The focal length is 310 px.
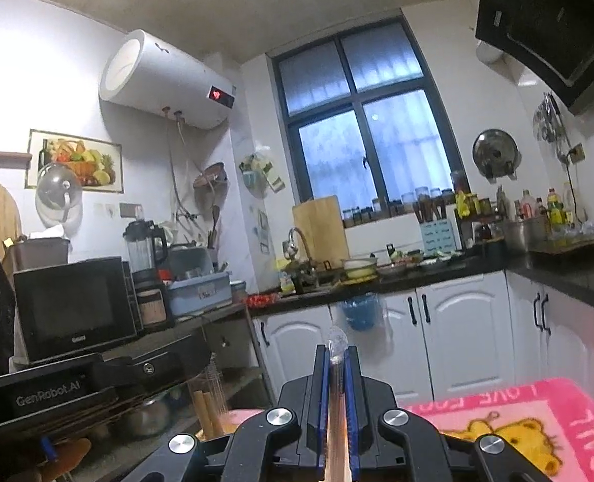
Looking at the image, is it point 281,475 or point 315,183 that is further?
point 315,183

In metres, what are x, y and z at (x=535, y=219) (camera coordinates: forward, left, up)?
(1.048, -1.004, 0.126)

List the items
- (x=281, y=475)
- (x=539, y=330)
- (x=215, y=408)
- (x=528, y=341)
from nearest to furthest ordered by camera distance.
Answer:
(x=281, y=475), (x=215, y=408), (x=539, y=330), (x=528, y=341)

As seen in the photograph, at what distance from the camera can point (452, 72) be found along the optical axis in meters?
1.682

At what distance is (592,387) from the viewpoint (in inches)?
14.40

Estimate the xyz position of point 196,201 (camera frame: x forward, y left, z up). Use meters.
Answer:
(1.936, 0.650, 0.263)

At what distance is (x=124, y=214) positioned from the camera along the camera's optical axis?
1435 mm

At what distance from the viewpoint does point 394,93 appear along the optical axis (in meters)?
1.970

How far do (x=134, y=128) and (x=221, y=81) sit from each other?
606mm

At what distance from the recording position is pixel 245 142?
2.130 m

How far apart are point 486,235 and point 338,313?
920 millimetres

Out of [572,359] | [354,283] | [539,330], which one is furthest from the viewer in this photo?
[354,283]

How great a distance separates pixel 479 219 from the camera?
5.004 feet

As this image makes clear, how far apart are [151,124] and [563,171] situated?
7.725 feet

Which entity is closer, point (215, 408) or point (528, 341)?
point (215, 408)

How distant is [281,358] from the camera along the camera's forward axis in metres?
1.524

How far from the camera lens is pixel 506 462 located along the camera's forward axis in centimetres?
4.7

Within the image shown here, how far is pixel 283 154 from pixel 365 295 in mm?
1248

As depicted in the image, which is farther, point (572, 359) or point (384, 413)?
point (572, 359)

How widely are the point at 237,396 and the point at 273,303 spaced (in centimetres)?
51.8

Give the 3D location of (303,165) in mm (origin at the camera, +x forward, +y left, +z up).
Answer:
(2252, -36, 559)

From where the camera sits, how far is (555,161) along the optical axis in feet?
4.075

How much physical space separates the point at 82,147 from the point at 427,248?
6.446 feet
